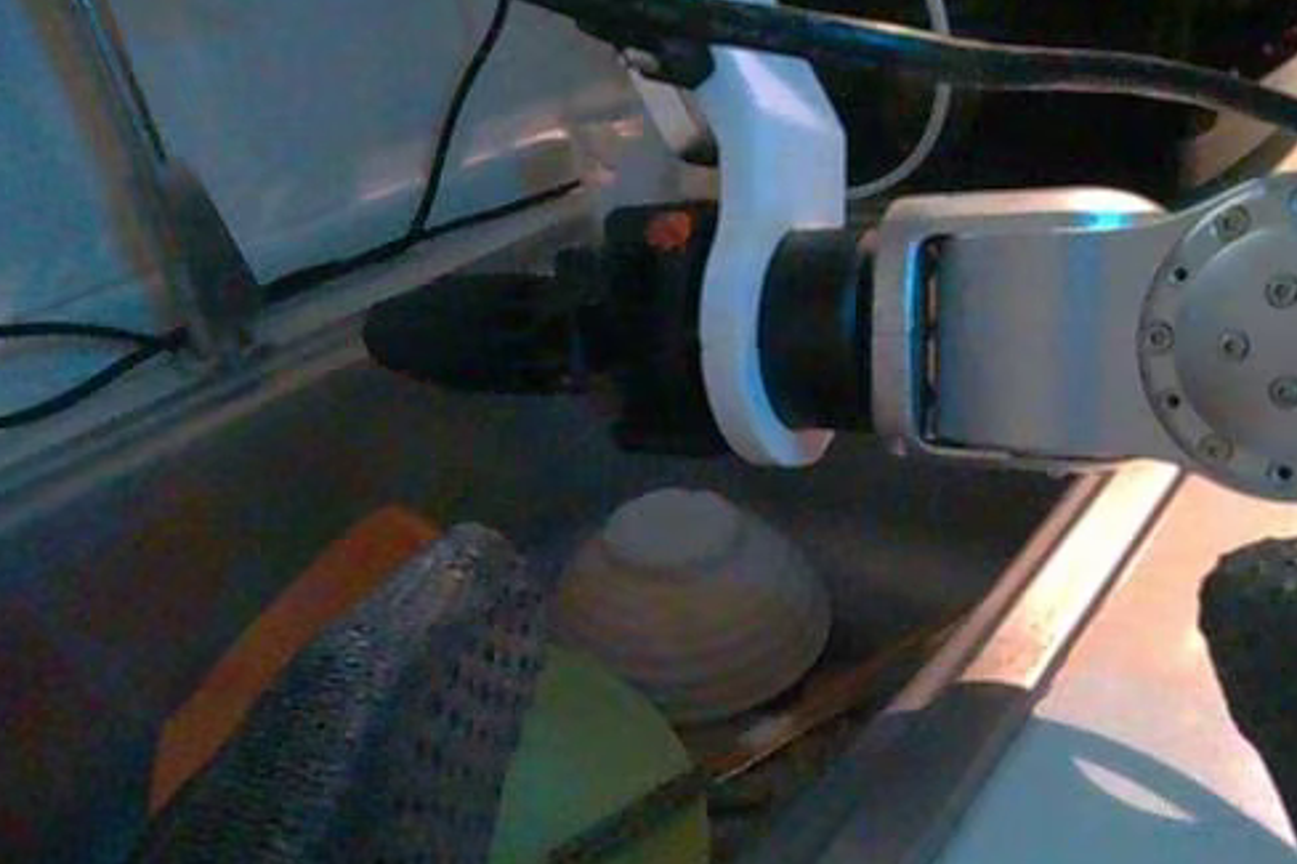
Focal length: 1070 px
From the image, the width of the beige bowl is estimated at 5.3 inches.
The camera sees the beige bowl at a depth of 21.0 inches.
